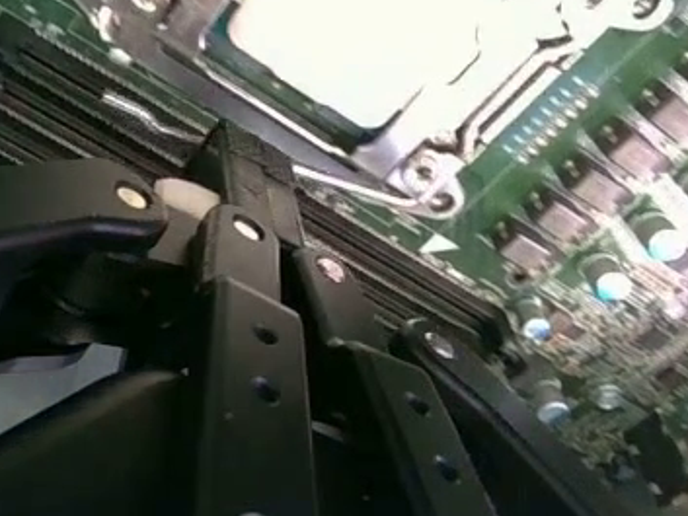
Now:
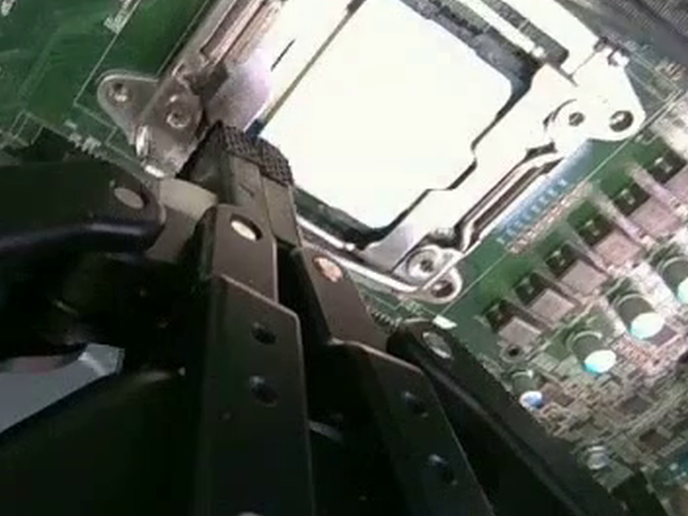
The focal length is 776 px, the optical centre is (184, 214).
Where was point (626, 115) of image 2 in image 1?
[653, 0]
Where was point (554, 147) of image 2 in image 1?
[570, 37]
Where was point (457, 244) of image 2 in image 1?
[458, 150]
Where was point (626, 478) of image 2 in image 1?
[639, 420]
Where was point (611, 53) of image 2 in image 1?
out of view
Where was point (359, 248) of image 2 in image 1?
[348, 152]
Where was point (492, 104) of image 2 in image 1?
out of view
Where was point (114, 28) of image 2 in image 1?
out of view
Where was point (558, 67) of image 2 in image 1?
out of view
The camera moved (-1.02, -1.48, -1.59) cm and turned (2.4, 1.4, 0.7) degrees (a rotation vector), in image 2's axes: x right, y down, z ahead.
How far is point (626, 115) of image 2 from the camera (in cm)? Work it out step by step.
Match in image 1: (653, 0)
Lens distortion: too large to triangulate
Depth ≈ 17.1 cm
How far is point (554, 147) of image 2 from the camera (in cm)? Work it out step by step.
Match in image 1: (570, 37)
Lens distortion: small
Corrected for the turn = (570, 37) rotated by (-2.4, -1.4, -0.7) degrees = (541, 68)
Parallax in y = 68 − 147 = -79 px
Pixels from centre = 68 − 214 = -146 px
Depth = (focal length × move down − pixels from centre × move ahead) / parallax = (776 × (-1.48) − (-146) × (-1.59)) / (-79) = (-1148.48 − 232.14) / (-79) = -1380.62 / (-79) = 17.5 cm
